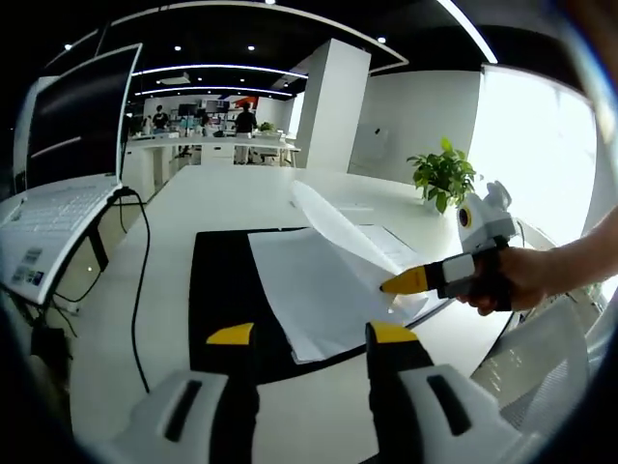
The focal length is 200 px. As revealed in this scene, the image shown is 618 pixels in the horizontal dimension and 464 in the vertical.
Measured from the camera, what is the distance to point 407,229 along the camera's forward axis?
59.6cm

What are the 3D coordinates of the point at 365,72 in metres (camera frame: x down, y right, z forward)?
(-2.493, 0.837, 2.366)

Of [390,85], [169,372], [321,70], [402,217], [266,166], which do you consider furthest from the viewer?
[390,85]

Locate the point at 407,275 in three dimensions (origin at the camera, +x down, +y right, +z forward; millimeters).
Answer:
(43, 94, 182)

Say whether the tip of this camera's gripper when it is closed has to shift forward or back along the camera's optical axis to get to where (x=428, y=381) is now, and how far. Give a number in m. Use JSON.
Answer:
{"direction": "back", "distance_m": 0.069}

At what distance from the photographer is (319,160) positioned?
2.92 m

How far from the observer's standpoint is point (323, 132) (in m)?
2.71

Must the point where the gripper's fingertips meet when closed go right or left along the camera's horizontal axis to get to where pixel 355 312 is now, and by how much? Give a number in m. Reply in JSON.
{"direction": "right", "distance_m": 0.058}

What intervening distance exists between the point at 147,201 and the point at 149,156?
0.58 m

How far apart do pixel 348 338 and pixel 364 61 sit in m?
3.53

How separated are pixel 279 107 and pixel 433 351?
758.9cm

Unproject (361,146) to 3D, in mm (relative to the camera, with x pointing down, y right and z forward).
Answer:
(-1570, 914, 3431)

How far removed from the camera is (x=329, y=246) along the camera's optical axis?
41.0 centimetres

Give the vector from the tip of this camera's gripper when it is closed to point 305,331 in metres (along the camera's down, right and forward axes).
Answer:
(0.064, -0.011, 0.115)

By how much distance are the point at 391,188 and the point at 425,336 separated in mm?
1075

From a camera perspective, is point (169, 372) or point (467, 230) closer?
point (169, 372)

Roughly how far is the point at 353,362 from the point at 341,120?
3121 millimetres

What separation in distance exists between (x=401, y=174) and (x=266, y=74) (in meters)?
5.16

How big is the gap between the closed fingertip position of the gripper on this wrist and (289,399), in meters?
0.12

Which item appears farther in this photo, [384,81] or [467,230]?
[384,81]

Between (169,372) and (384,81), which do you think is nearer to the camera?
(169,372)

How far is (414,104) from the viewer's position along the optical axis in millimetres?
2473

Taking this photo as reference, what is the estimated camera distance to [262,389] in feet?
0.51

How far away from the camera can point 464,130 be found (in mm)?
1842

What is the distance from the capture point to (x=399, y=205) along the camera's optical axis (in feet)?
2.74

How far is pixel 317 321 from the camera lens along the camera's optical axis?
24.6cm

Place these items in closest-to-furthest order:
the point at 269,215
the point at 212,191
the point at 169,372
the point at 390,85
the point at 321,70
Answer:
the point at 169,372 < the point at 269,215 < the point at 212,191 < the point at 321,70 < the point at 390,85
